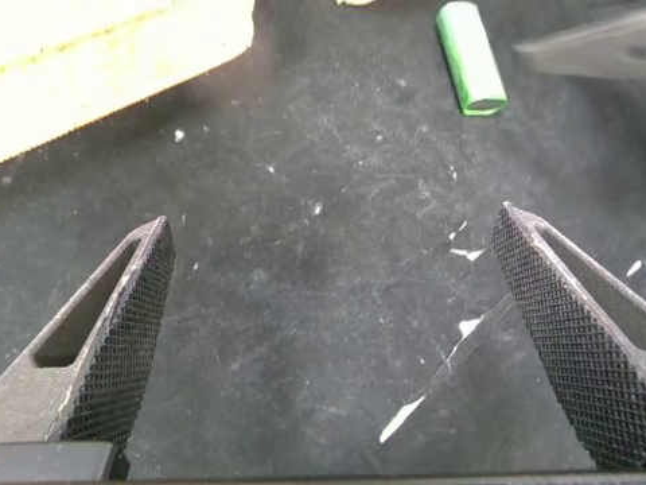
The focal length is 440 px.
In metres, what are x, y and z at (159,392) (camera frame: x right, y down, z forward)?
(-0.077, 0.071, 0.200)

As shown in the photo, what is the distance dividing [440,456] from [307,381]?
78 mm

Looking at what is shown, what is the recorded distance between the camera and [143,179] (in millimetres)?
231

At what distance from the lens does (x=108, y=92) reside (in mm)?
226

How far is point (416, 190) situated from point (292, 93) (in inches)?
3.92

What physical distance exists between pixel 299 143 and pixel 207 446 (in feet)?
0.567

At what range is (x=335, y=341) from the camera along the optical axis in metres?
0.230

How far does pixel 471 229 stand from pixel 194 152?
0.176 m

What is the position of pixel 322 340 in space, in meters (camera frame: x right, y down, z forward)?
(-0.001, 0.051, 0.229)

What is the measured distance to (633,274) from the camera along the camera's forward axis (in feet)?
1.007

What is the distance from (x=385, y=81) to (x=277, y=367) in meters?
0.202

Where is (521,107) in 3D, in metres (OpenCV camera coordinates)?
(0.147, -0.101, 0.330)

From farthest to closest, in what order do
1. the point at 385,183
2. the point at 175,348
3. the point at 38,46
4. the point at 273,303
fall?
the point at 385,183, the point at 273,303, the point at 175,348, the point at 38,46

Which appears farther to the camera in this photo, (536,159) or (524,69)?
(524,69)

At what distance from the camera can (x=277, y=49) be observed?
0.930 ft

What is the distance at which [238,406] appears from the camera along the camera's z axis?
20.8 cm

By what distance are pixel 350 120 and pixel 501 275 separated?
0.444ft

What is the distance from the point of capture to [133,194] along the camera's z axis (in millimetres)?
227

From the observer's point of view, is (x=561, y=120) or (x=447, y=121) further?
(x=561, y=120)

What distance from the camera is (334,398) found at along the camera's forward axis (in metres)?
0.220

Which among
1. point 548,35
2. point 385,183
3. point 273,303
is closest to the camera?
point 273,303

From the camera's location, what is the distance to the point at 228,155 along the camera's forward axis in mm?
250

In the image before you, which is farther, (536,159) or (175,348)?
(536,159)
